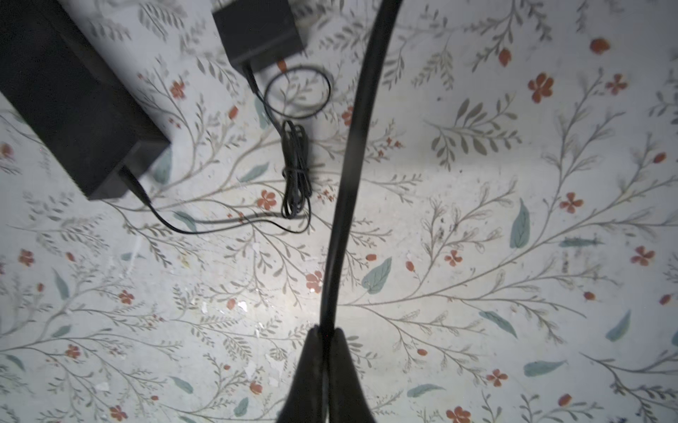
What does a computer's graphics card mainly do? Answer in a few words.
Renders images for display

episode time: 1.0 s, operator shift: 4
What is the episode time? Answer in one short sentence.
The episode time is 1.0 s.

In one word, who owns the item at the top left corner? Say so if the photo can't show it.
Unknown

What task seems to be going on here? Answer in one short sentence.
The gripper seems to be getting ready to handle items on a patterned surface.

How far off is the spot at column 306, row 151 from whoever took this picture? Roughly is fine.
About 7 inches from the camera.

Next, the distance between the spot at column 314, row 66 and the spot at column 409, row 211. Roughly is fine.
My estimate is 5 inches.

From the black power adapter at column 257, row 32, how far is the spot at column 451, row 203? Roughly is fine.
7 inches or so.

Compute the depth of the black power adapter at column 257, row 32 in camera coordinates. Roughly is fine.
The black power adapter at column 257, row 32 sits about 6 inches away.

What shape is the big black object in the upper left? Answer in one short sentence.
It is a long rectangular box.

